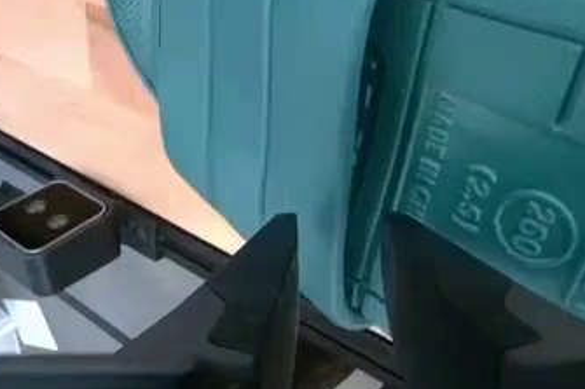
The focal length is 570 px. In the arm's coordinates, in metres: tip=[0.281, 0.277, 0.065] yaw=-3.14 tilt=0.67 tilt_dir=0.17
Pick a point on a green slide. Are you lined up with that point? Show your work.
Green slide: at (344, 234)
Spot straight below the gripper: (360, 225)
Offset right in the picture ≈ -0.006 m
Offset up in the picture ≈ -0.007 m
Picture right, in the arm's axes = (cos(yaw), sin(yaw)) = (cos(-3.14), sin(-3.14)) = (-1.000, -0.002)
Picture up, in the arm's axes = (-sin(yaw), cos(yaw)) = (0.002, -1.000)
Move = offset right × picture right + offset up × picture up = -0.006 × (-1.000, -0.002) + (-0.007) × (0.002, -1.000) = (0.006, 0.007) m
New position = tip + move = (0.281, 0.277) + (0.006, 0.007) = (0.287, 0.284) m
Distance to move = √(0.006² + 0.007²) = 0.009 m
Lined up (within 0.02 m)? 0.009 < 0.02, so yes
